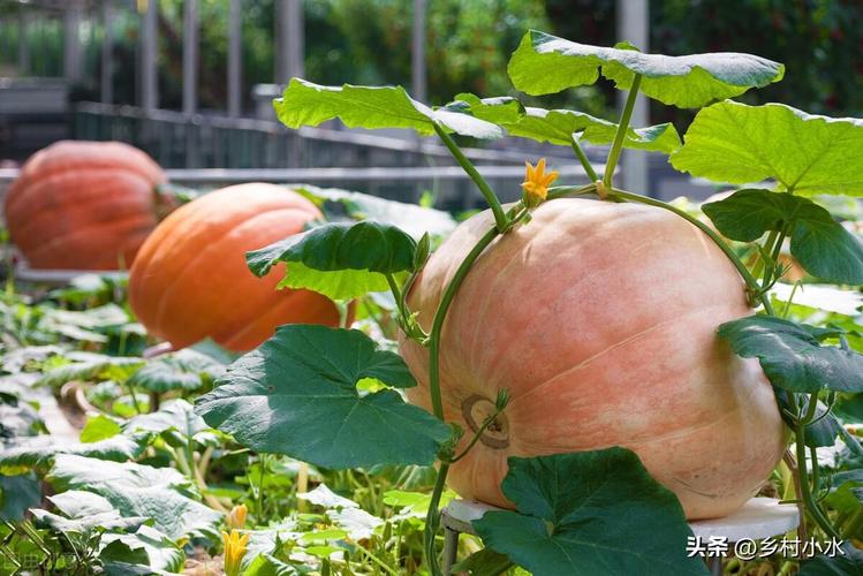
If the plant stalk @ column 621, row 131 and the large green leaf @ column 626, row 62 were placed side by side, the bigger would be the large green leaf.
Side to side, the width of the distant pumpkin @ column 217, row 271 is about 1.6 feet.
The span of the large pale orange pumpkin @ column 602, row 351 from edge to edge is 1.8 feet.
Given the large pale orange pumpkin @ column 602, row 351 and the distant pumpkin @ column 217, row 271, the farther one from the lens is the distant pumpkin.
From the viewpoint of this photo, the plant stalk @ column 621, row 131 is 9.9 feet away.
